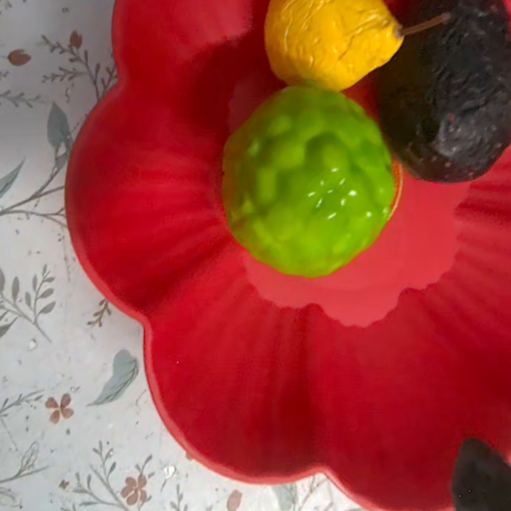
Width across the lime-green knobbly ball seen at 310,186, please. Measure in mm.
65 mm or so.
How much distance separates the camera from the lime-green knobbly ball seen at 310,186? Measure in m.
That's 0.179 m.
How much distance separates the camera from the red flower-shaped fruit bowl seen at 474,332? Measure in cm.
Depth: 24.0 cm.
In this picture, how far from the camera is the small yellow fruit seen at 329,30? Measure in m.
Approximately 0.201 m.
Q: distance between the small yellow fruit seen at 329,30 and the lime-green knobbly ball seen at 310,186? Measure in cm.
6.3 cm or so.
